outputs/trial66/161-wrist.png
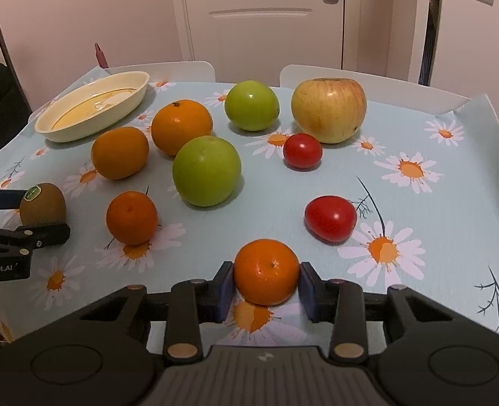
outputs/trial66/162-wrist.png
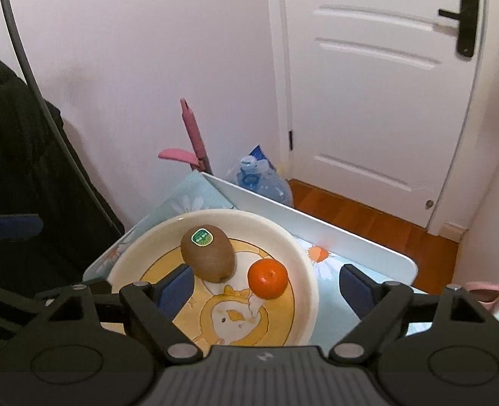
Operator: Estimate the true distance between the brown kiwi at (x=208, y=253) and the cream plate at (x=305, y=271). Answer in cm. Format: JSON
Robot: {"value_cm": 9.1}
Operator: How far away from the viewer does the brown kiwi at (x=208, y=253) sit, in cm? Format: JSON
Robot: {"value_cm": 26.1}
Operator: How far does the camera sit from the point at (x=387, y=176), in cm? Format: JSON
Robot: {"value_cm": 116.6}
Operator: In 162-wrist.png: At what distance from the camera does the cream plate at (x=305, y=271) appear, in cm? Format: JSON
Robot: {"value_cm": 24.2}
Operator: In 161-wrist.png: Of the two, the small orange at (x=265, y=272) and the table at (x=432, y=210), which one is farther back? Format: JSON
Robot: {"value": "table"}
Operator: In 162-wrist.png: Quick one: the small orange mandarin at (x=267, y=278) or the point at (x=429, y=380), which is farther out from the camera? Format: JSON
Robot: {"value": "small orange mandarin at (x=267, y=278)"}
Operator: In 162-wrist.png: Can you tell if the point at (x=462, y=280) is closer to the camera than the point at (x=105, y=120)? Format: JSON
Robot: {"value": false}
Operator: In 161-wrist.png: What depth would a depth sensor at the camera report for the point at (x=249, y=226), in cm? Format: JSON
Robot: {"value_cm": 20.5}
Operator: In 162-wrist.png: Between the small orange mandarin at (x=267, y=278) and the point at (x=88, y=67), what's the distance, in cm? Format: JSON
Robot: {"value_cm": 65.5}
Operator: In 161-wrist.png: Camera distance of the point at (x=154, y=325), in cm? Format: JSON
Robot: {"value_cm": 14.9}
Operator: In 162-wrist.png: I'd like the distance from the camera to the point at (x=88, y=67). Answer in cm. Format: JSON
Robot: {"value_cm": 55.7}
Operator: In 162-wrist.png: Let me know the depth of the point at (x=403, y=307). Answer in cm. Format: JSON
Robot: {"value_cm": 7.2}
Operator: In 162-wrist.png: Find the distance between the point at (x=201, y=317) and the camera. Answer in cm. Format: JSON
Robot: {"value_cm": 25.0}
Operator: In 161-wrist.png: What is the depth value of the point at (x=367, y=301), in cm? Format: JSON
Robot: {"value_cm": 8.8}
